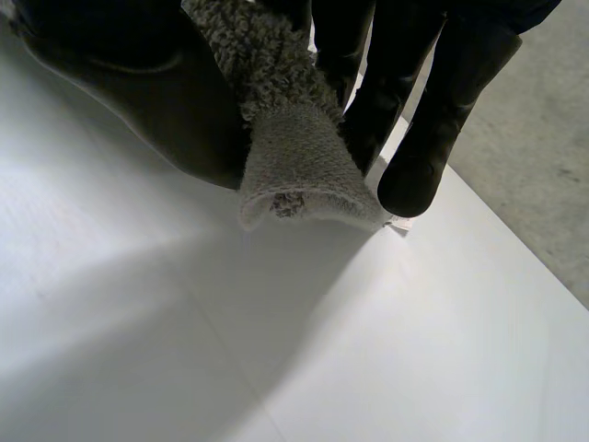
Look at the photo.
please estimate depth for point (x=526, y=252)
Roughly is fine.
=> 52 cm
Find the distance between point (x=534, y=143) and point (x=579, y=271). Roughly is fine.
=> 20 cm
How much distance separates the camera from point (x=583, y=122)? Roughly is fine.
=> 49 cm
